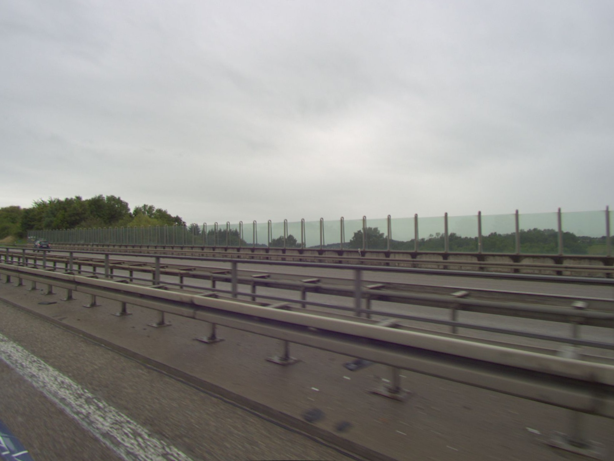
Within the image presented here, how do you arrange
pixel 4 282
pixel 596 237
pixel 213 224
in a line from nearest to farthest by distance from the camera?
pixel 4 282 < pixel 596 237 < pixel 213 224

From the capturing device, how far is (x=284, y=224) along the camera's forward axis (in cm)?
3358

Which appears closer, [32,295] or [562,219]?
[32,295]

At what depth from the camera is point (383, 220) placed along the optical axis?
27.4 metres

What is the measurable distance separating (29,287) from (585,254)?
24125 mm

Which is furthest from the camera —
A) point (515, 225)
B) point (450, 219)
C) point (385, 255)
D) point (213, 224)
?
point (213, 224)

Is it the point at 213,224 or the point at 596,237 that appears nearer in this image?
the point at 596,237

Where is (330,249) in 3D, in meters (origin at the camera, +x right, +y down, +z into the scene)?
(1.80, 1.47, 30.33)

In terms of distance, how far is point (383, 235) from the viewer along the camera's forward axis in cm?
2739

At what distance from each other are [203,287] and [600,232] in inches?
777

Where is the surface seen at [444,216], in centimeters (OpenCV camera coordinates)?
(870, -87, 2465)

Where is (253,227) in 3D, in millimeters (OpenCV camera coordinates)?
(-5111, -263, 36092)

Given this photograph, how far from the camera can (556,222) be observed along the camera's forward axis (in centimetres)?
2100

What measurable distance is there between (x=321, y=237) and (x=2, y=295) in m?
23.4

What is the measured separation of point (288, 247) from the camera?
32.9 meters

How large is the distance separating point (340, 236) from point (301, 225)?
13.3 ft

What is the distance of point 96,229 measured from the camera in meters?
71.6

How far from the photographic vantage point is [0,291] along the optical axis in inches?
391

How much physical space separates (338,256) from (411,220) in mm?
6451

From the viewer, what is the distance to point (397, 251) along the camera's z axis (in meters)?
26.7

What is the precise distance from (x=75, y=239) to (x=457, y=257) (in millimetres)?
64729

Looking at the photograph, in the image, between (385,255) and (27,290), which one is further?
(385,255)

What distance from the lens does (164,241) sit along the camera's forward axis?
46.2 m
